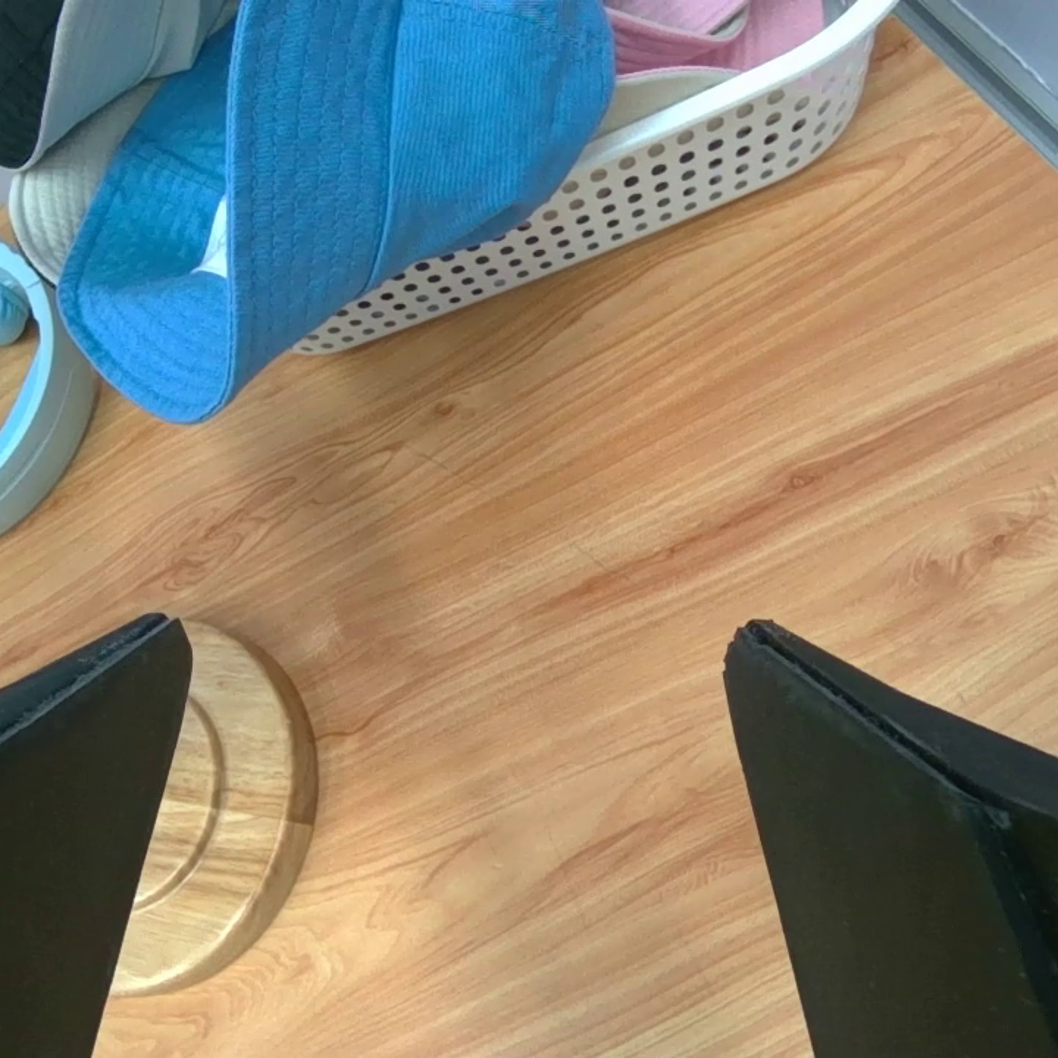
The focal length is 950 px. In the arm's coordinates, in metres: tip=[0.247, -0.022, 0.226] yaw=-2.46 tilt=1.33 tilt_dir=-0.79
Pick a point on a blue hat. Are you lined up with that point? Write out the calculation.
Blue hat: pixel (369, 130)
Spot straight below the gripper: (683, 814)
Gap right in the image ≈ -0.043 m
Gap up in the image ≈ 0.170 m
Image right, in the arm's axes = (cos(yaw), sin(yaw)) = (cos(-2.46), sin(-2.46)) = (-0.777, -0.630)
Image up, in the arm's axes = (-sin(yaw), cos(yaw)) = (0.630, -0.777)
Move = gap right · image right + gap up · image up = -0.043 · (-0.777, -0.630) + 0.170 · (0.630, -0.777) = (0.141, -0.105) m
Target = tip + move = (0.247, -0.022) + (0.141, -0.105) = (0.388, -0.127) m
Length of the move = √(0.141² + (-0.105)²) = 0.176 m
Lined up (within 0.02 m)? 0.176 ≥ 0.02, so no
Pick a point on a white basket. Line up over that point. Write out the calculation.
White basket: pixel (735, 137)
Spot straight below the gripper: (683, 814)
Gap right in the image ≈ 0.055 m
Gap up in the image ≈ 0.240 m
Image right, in the arm's axes = (cos(yaw), sin(yaw)) = (cos(-2.46), sin(-2.46)) = (-0.777, -0.630)
Image up, in the arm's axes = (-sin(yaw), cos(yaw)) = (0.630, -0.777)
Move = gap right · image right + gap up · image up = 0.055 · (-0.777, -0.630) + 0.240 · (0.630, -0.777) = (0.108, -0.221) m
Target = tip + move = (0.247, -0.022) + (0.108, -0.221) = (0.355, -0.243) m
Length of the move = √(0.108² + (-0.221)²) = 0.246 m
Lined up to begin with (within 0.02 m)? 0.246 ≥ 0.02, so no
